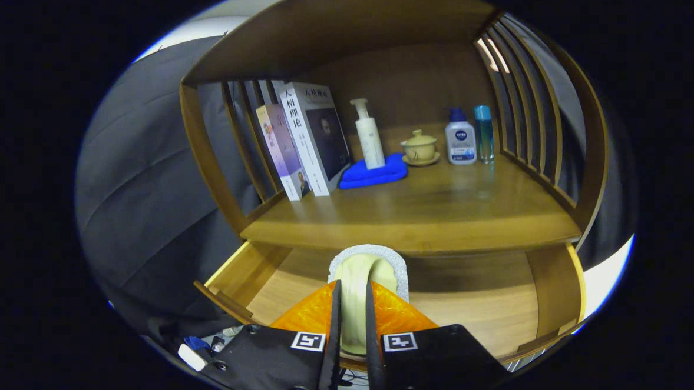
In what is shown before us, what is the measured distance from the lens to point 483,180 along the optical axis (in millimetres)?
270

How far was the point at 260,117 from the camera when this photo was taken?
1.120ft

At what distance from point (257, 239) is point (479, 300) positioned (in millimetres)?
367

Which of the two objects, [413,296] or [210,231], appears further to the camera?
[210,231]

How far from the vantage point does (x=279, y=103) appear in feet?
1.180

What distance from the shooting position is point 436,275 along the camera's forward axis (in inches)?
9.95

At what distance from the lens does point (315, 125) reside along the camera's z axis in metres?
0.361

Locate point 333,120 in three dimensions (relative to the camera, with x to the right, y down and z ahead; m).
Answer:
(-0.034, -0.209, 0.438)

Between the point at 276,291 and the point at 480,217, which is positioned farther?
the point at 276,291

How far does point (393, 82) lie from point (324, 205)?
0.388 metres

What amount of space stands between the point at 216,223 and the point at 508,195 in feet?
3.477

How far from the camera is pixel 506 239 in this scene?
0.477 feet

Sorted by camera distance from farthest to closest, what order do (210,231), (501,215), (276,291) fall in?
(210,231)
(276,291)
(501,215)

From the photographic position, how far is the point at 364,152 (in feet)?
1.365

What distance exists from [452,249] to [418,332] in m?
0.133

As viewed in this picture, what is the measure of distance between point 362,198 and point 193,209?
2.685 ft

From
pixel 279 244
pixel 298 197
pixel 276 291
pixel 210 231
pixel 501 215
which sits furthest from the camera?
pixel 210 231

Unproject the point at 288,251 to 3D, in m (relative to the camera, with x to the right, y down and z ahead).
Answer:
(-0.132, 0.142, 0.399)

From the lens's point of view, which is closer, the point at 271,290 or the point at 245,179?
the point at 271,290

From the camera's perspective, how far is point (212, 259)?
738 millimetres

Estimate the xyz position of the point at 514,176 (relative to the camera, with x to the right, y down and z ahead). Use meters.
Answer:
(0.297, -0.044, 0.249)

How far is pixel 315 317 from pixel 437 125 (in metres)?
0.497

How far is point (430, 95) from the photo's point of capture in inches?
15.07
